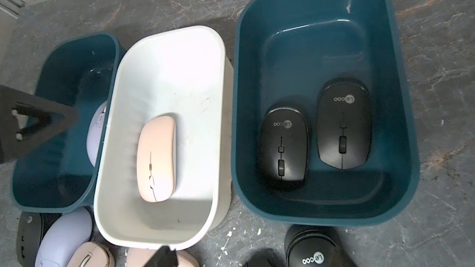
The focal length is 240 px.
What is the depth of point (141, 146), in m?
0.331
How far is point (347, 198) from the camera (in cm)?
25.7
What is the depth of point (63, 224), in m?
0.343
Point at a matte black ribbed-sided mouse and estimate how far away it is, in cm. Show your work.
Location: (283, 139)
Opposite edges: (259, 142), (308, 146)
Size in the image = √((308 - 259)² + (146 - 142)²) = 49 px
Physical size ≈ 5.4 cm
Depth = focal length · physical size / size in the image = 240 · 5.4 / 49 = 26.4 cm
